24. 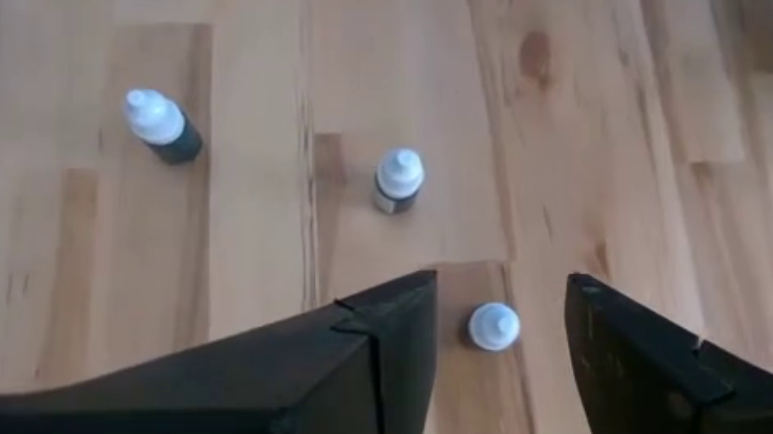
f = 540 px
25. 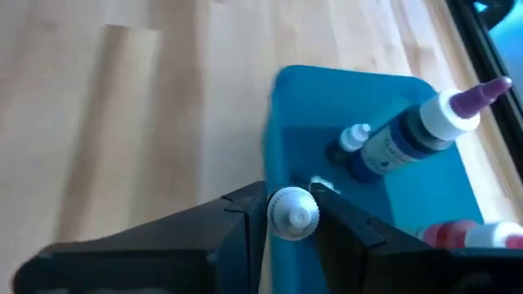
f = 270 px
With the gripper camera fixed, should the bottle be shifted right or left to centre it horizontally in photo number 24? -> right
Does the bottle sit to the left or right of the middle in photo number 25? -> right
